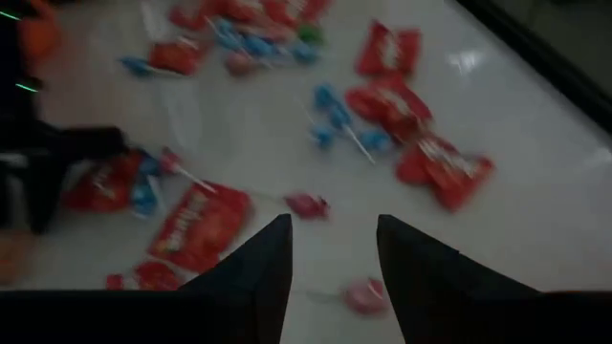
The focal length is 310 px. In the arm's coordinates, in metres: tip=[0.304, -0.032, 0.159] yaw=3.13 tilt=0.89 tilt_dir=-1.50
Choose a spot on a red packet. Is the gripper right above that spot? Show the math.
Red packet: pixel (205, 223)
Going straight down, the gripper lands at: (343, 298)
Offset right in the image ~ -0.121 m
Offset up in the image ~ 0.063 m
Image right, in the arm's axes = (cos(yaw), sin(yaw)) = (cos(3.13), sin(3.13)) = (-1.000, 0.012)
Image up, in the arm's axes = (-sin(yaw), cos(yaw)) = (-0.012, -1.000)
Move = offset right * image right + offset up * image up = -0.121 * (-1.000, 0.012) + 0.063 * (-0.012, -1.000) = (0.120, -0.064) m
Target = tip + move = (0.304, -0.032) + (0.120, -0.064) = (0.424, -0.096) m
Distance to move = sqrt(0.120**2 + (-0.064)**2) = 0.136 m
Lined up (within 0.02 m)? 0.136 >= 0.02, so no
